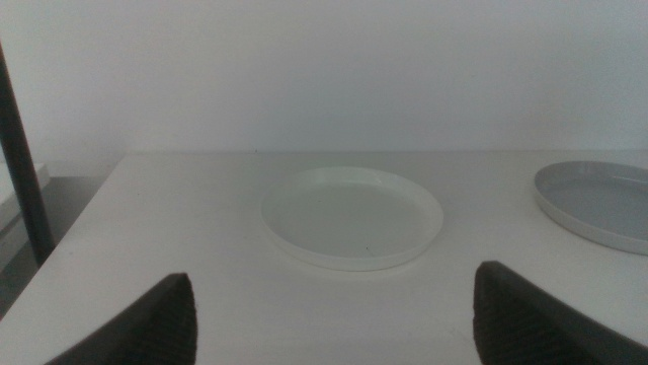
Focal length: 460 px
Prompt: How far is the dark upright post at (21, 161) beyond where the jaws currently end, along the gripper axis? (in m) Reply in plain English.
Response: Along the tool axis, the dark upright post at (21, 161) sits beyond the tool tip by 0.278 meters.

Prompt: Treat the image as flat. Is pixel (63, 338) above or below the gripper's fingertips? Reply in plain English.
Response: In the image, pixel (63, 338) is below the gripper's fingertips.

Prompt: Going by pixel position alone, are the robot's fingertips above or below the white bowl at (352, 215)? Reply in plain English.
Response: The robot's fingertips appear below the white bowl at (352, 215) in the shot.

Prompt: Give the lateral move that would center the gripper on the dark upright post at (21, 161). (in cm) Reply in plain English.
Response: The lateral move that lines the hand up with the dark upright post at (21, 161) is 26.3 centimeters to the left.

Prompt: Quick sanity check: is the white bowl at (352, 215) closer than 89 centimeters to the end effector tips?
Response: Yes

